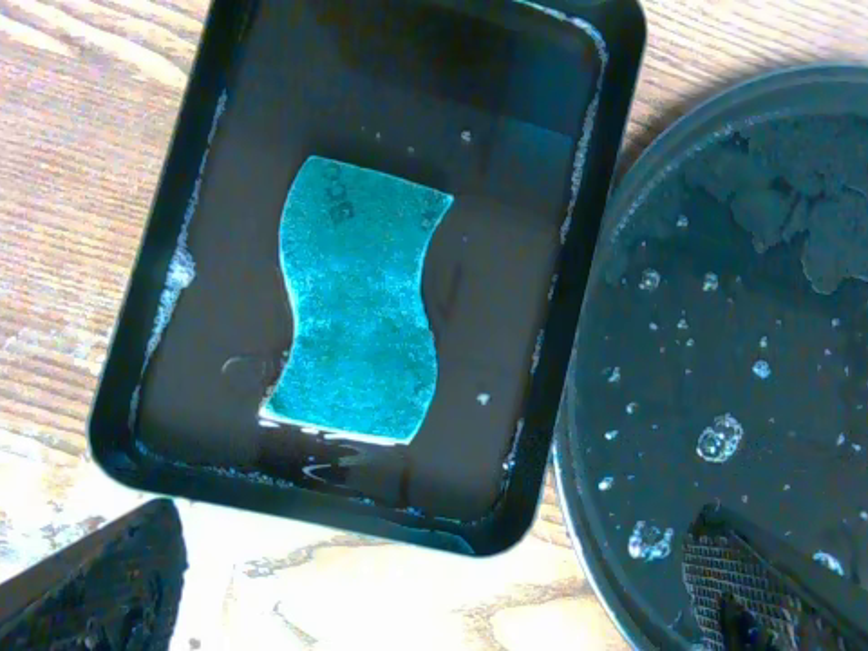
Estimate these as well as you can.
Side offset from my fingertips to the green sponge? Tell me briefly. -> Close to 0.035 m left.
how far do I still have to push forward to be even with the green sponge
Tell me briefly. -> Approx. 0.180 m.
